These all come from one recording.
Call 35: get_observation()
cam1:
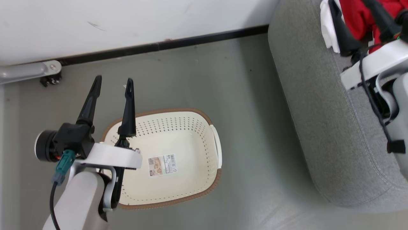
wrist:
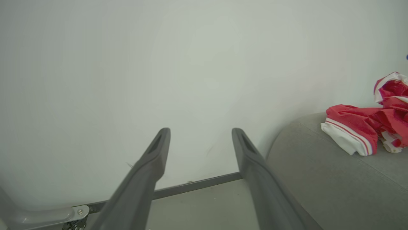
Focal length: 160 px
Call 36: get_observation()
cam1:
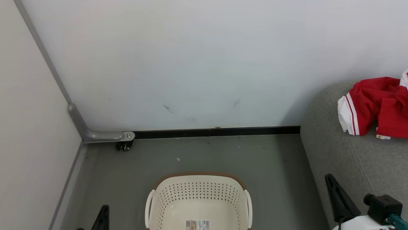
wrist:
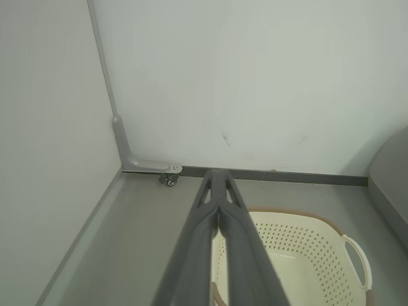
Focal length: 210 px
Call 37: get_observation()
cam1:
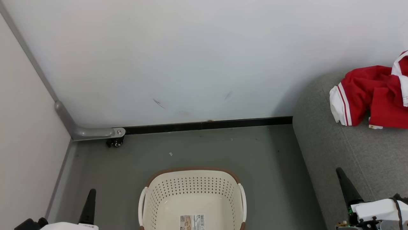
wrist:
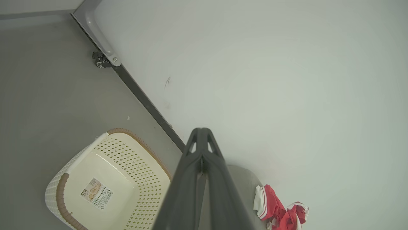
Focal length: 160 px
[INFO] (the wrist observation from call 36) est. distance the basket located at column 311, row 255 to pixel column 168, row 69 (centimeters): 61.1
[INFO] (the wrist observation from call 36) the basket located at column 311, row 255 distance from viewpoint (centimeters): 50.1
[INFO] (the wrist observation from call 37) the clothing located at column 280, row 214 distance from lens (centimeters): 58.5
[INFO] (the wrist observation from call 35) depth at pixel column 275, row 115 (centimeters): 58.3
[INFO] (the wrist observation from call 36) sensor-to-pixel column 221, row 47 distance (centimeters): 52.8
